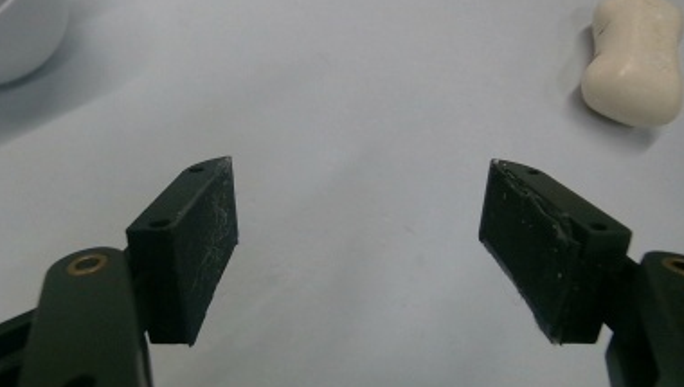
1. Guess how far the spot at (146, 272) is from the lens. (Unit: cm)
around 7.4 cm
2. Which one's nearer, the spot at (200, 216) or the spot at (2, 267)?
the spot at (200, 216)
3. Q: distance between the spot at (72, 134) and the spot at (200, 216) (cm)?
around 13.5 cm
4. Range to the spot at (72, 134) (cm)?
around 17.7 cm
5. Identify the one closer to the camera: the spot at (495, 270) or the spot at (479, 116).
the spot at (495, 270)
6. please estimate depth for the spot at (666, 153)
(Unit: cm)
around 22.4 cm
